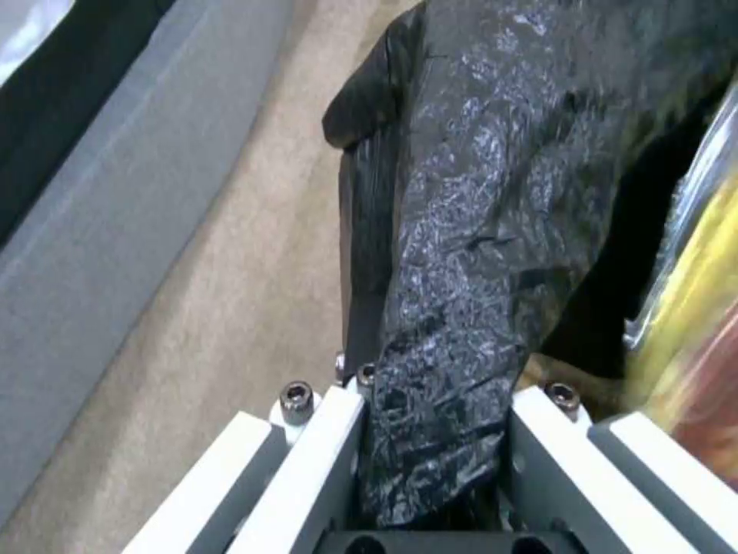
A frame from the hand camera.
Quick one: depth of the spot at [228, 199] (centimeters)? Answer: Relative to the camera, the spot at [228, 199] sits at a depth of 57.5 centimeters.
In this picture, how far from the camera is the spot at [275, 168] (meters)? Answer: Seen from the camera, the spot at [275, 168] lies at a depth of 0.600 meters.
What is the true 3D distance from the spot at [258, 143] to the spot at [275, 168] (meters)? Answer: From the spot at [258, 143] to the spot at [275, 168] it is 0.053 meters.
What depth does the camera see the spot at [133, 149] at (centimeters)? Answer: Along the camera's viewing axis, the spot at [133, 149] is 40.5 centimeters out.
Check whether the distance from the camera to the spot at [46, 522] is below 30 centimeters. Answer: No.
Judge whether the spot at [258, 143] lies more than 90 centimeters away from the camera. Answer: No.
